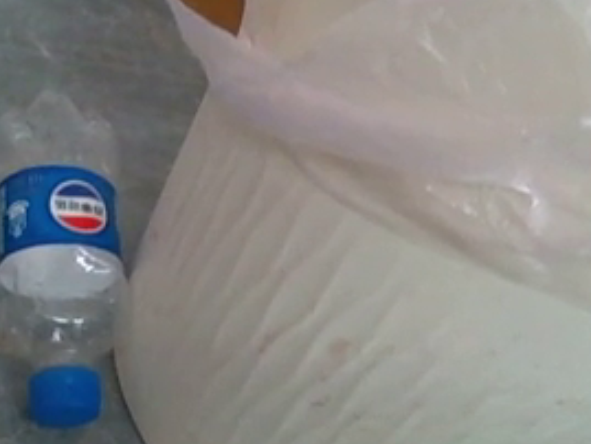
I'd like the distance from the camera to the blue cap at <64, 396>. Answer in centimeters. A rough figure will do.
About 36 cm.
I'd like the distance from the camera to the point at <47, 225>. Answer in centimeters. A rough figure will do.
About 38 cm.
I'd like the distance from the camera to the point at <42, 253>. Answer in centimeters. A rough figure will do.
About 38 cm.
